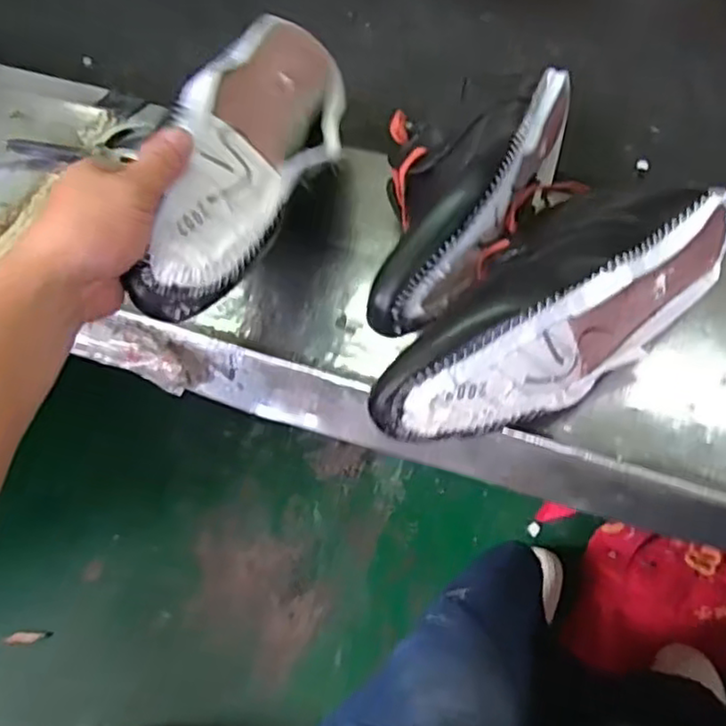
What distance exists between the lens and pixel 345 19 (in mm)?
765

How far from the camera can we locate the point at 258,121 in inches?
19.17

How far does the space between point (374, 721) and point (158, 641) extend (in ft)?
2.196

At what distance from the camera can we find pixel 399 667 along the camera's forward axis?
0.541 metres

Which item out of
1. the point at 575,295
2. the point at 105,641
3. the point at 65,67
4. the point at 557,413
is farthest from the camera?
the point at 105,641

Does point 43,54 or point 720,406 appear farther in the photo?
point 43,54

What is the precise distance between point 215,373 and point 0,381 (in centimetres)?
17.3

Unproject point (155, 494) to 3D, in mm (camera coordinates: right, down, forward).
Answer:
(-346, 224, 1184)

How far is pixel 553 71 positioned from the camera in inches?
20.59

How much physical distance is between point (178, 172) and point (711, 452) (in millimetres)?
377

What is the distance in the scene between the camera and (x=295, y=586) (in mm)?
1064

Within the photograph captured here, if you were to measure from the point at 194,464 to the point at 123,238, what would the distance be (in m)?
0.831

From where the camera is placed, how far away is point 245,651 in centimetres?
101.5

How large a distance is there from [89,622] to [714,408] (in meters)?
1.043

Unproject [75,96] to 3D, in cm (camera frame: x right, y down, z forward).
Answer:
(-26.5, -24.8, 67.3)

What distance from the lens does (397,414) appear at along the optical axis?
394 millimetres

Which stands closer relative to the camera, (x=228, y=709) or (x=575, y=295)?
(x=575, y=295)

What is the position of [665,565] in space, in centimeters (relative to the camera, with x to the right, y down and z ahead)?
(46.5, 31.0, 97.6)

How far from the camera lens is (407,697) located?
0.520m

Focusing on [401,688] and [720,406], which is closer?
[720,406]

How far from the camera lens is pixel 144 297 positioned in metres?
0.417

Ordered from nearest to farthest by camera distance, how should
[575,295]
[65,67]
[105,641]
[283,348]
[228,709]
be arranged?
[575,295], [283,348], [65,67], [228,709], [105,641]

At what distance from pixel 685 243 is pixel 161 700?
38.28 inches
